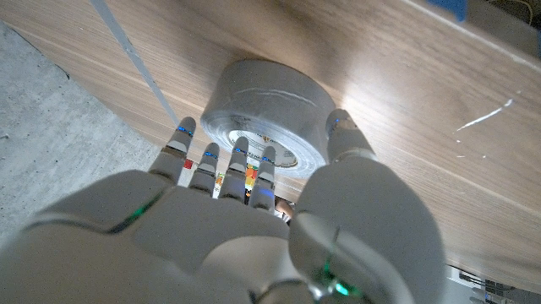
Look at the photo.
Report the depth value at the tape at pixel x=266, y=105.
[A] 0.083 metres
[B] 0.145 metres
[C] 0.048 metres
[B]
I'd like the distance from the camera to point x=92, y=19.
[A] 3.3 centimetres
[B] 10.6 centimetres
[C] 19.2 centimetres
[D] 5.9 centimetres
[C]
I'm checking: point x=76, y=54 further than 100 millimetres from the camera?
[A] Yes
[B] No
[A]
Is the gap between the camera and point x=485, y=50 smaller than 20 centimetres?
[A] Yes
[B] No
[A]
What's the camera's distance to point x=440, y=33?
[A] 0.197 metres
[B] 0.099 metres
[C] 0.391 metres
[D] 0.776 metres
[B]
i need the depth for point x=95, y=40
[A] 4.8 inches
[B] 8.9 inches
[B]
